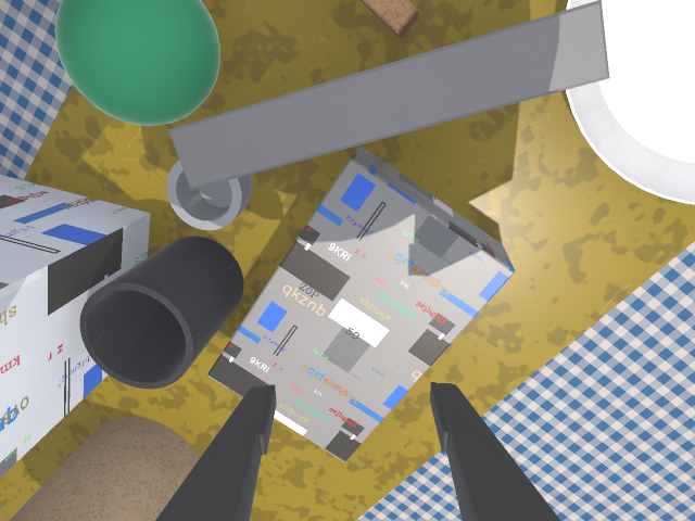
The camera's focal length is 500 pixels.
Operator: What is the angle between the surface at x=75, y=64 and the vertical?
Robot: 62 deg
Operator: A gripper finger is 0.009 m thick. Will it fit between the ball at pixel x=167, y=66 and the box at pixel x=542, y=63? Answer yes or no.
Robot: yes
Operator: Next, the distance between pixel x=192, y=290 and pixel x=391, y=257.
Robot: 0.081 m
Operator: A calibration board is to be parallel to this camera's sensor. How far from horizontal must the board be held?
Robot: 22 deg
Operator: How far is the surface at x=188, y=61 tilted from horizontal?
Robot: 62 deg
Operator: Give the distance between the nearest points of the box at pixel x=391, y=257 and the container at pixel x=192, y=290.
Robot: 0.007 m
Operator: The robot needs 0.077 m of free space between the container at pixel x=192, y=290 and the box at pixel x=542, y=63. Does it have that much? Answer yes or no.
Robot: no
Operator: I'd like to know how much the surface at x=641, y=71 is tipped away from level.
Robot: 0 deg
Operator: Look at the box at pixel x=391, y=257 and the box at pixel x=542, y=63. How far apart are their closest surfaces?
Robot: 0.008 m
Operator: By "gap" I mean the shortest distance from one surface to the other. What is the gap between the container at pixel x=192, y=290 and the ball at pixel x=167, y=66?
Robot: 0.055 m
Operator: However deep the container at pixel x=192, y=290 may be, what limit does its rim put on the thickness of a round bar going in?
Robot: 0.041 m
